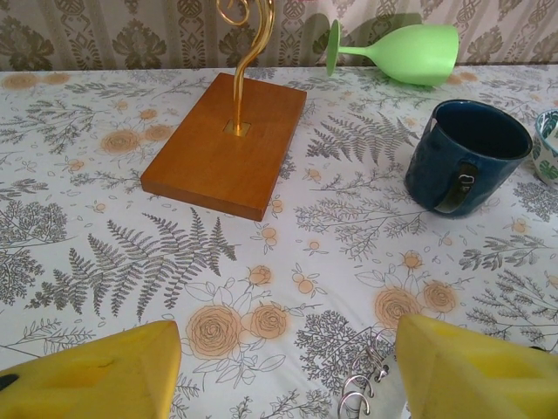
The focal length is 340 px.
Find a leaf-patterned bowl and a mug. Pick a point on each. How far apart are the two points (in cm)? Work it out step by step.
Leaf-patterned bowl: at (545, 141), depth ≈ 36.3 cm
Mug: at (464, 157), depth ≈ 28.6 cm
Difference across the image ≈ 13.3 cm
Depth difference = 36.3 - 28.6 = 7.7 cm
Straight-line distance = sqrt(difference across the image^2 + depth difference^2) = sqrt(13.3^2 + 7.7^2) = 15.4 cm
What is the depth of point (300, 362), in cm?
24.2
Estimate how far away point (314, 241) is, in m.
0.312
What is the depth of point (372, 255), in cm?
30.9
